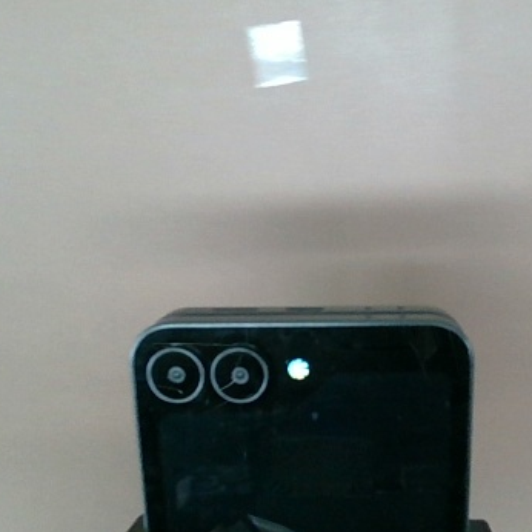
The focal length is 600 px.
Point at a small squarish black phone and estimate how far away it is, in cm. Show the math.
Position in the image: (303, 431)
Endpoints: (145, 486), (468, 481)
Size in the image = sqrt((468 - 145)^2 + (486 - 481)^2) = 323 px
Actual size: about 7.0 cm
Depth = focal length * actual size / size in the image = 600 * 7.0 / 323 = 13.0 cm
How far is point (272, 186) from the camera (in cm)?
33.1
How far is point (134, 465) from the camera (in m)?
0.389
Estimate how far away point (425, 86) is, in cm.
31.2
